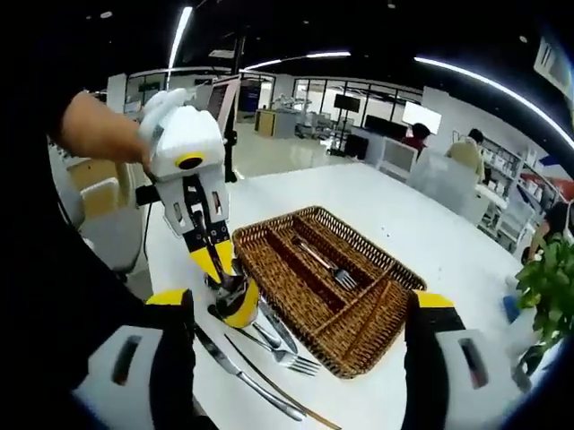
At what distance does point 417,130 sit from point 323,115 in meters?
4.247

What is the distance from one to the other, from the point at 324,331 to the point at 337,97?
4.600 meters

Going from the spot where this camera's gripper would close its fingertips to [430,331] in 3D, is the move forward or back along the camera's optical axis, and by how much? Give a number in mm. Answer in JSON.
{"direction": "back", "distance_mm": 76}

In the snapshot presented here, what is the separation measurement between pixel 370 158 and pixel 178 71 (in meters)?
6.846

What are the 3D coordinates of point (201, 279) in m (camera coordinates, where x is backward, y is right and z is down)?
(-0.310, -0.186, 0.138)

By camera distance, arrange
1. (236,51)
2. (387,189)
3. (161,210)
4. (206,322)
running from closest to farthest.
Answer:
(206,322)
(161,210)
(236,51)
(387,189)

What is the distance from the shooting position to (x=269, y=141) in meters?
4.942

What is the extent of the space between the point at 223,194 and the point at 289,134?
18.185 feet

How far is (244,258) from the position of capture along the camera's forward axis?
33.1 centimetres

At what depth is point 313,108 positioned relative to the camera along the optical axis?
5.862 m

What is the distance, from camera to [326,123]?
559.0cm

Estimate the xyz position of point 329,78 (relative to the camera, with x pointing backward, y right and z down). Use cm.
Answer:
(-534.1, 108.7, -448.3)

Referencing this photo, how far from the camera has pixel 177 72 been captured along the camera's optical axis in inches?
164.83

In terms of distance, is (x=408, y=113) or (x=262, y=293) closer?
(x=262, y=293)

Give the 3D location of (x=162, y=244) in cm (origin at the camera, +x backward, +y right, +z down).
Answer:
(-36.0, -32.1, 8.5)

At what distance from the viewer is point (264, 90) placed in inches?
234.06

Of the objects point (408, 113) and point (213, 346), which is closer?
point (213, 346)

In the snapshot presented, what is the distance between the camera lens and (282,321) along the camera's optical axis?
27.2cm

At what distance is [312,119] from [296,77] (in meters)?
2.174

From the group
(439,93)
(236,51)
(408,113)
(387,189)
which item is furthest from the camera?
(439,93)

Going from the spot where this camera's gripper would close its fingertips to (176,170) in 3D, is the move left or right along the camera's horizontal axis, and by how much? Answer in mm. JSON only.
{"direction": "left", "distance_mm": 122}

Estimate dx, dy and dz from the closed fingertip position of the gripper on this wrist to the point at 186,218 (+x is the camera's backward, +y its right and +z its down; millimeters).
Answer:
(-47, -129, -45)

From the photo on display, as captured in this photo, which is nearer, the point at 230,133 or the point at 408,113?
the point at 230,133

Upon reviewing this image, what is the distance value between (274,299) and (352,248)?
9.78 inches

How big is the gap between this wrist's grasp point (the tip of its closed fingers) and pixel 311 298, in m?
0.217

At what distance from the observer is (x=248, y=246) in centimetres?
40.5

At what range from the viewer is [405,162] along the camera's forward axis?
1812 mm
